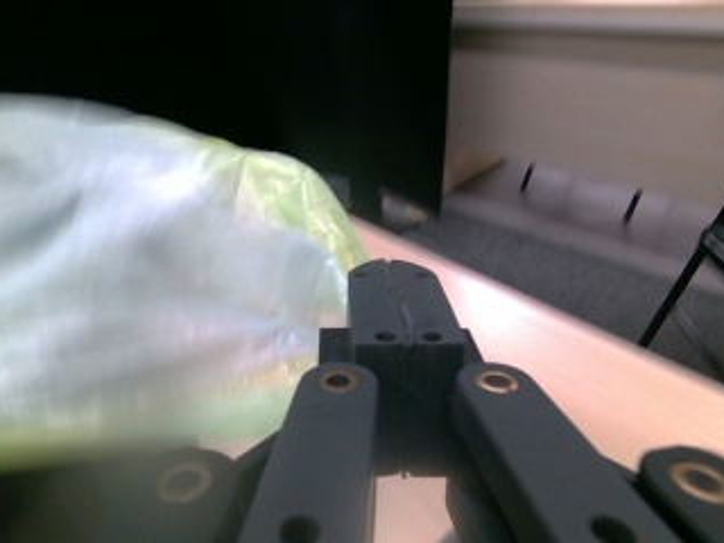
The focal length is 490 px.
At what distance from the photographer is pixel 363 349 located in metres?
0.084

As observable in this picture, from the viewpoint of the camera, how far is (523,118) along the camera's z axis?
162.4 cm

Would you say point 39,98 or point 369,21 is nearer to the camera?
point 39,98

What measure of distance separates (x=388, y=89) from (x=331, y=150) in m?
0.401

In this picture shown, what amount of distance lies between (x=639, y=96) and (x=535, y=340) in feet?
3.880

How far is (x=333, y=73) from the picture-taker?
5.407 ft

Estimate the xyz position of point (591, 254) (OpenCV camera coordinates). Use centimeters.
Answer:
(74.9, -5.6, 162.7)

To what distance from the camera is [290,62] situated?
1598 mm

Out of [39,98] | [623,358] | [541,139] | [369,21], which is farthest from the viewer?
[541,139]

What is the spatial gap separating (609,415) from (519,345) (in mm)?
95

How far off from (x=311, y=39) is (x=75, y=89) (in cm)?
76.0

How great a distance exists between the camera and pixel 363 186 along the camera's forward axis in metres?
1.834

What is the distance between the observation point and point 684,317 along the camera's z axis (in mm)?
1264

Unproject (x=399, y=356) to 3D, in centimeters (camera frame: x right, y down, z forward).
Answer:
(0.6, 1.4, 8.4)

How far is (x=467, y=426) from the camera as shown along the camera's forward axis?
71mm

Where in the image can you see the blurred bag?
[96,252]

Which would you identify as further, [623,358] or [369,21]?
[369,21]

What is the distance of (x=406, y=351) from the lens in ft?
0.276
